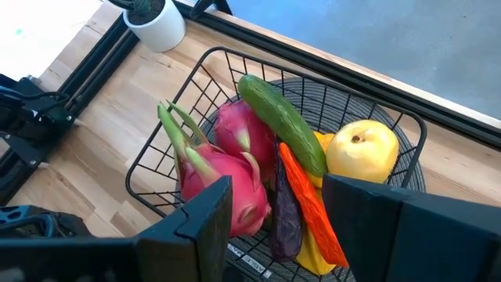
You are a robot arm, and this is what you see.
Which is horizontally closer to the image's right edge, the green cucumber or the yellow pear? the yellow pear
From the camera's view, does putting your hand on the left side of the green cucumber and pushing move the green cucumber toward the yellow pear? yes
